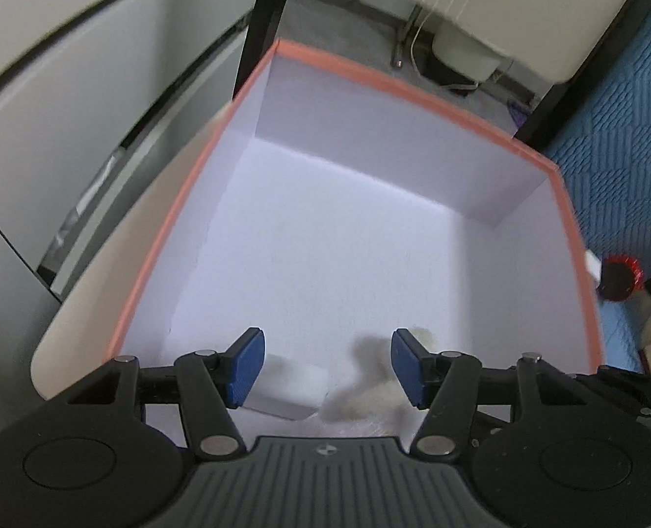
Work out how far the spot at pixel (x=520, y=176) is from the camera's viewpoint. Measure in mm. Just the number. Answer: 329
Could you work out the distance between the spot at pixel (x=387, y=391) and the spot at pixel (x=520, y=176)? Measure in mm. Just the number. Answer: 246
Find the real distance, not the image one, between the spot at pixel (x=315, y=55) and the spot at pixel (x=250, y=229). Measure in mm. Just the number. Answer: 155
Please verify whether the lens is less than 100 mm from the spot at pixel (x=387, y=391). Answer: No.
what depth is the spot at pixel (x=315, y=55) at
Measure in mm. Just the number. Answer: 266
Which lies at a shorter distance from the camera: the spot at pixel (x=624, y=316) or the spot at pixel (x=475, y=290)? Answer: spot at pixel (x=475, y=290)
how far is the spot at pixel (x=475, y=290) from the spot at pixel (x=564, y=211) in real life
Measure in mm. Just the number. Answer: 121
